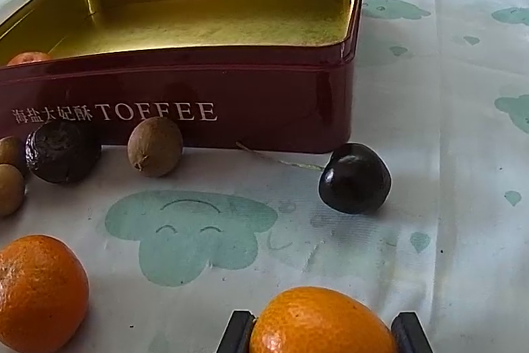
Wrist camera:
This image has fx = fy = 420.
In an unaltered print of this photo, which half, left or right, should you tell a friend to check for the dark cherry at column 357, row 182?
right
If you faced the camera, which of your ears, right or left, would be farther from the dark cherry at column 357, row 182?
right
